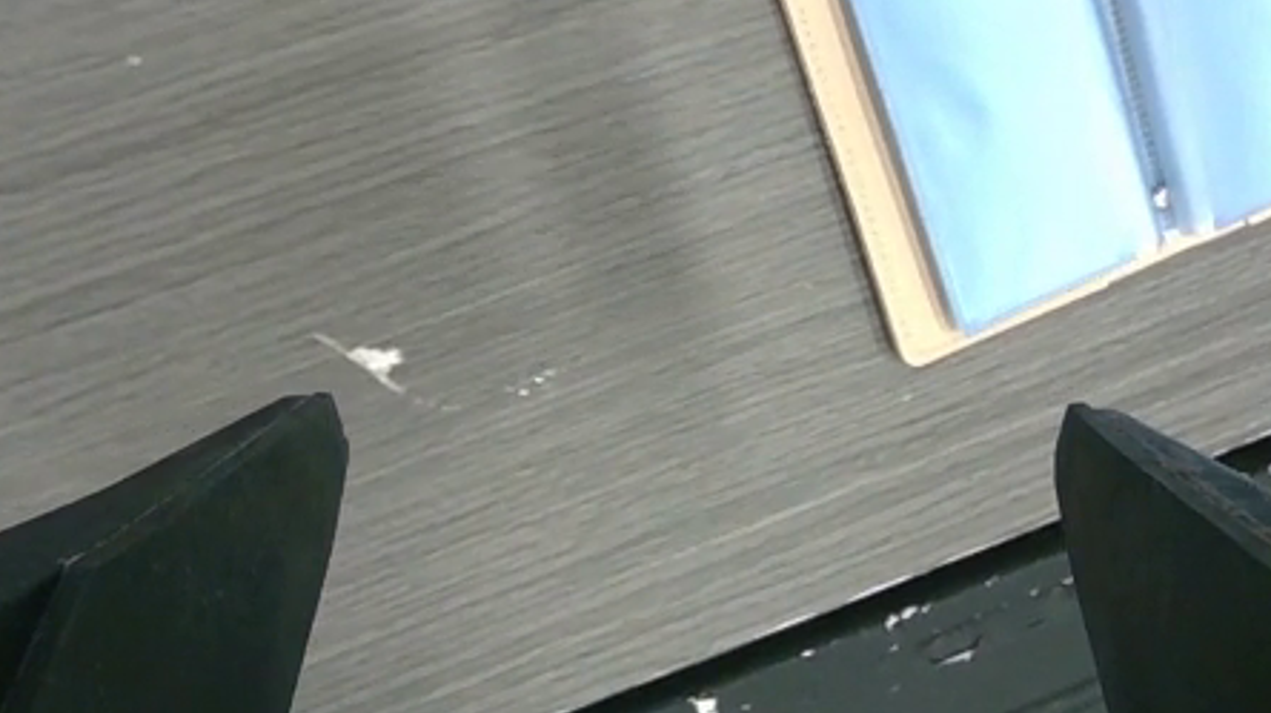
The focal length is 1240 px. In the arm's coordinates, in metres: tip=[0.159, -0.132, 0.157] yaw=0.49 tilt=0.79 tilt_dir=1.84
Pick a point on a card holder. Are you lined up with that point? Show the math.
Card holder: pixel (1100, 50)
Spot straight below the gripper: (566, 286)
Error right in the picture: about 0.128 m
Error up in the picture: about 0.057 m
Picture right, in the arm's axes = (cos(yaw), sin(yaw)) = (cos(0.49), sin(0.49)) = (0.882, 0.471)
Picture up, in the arm's axes = (-sin(yaw), cos(yaw)) = (-0.471, 0.882)
Move = error right * picture right + error up * picture up = 0.128 * (0.882, 0.471) + 0.057 * (-0.471, 0.882) = (0.086, 0.111) m
Target = tip + move = (0.159, -0.132) + (0.086, 0.111) = (0.245, -0.021) m
Length of the move = sqrt(0.086^2 + 0.111^2) = 0.140 m
Lined up (within 0.02 m)? 0.140 >= 0.02, so no
